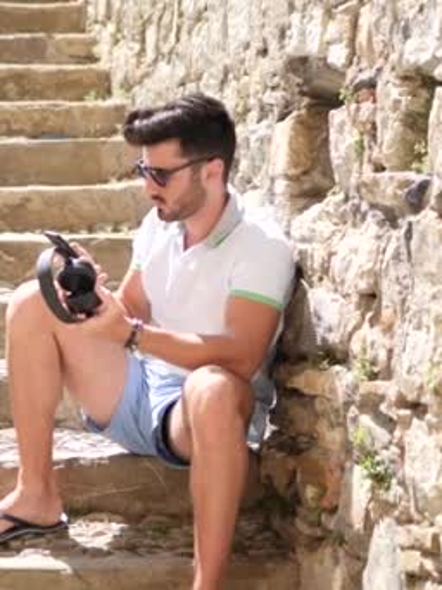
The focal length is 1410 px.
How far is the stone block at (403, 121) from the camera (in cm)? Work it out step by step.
Edge pixels: (410, 74), (394, 170)
True size ≈ 18.8 cm
Size in pixels = √((410 − 394)² + (170 − 74)²) = 97 px
Distance = focal length × true size ÷ size in pixels = 1410 × 18.8 ÷ 97 = 273.3 cm
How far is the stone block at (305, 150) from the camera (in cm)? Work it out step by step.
Edge pixels: (295, 109), (302, 208)
True size ≈ 23.9 cm
Size in pixels = √((302 − 295)² + (208 − 109)²) = 99 px
Distance = focal length × true size ÷ size in pixels = 1410 × 23.9 ÷ 99 = 340.4 cm
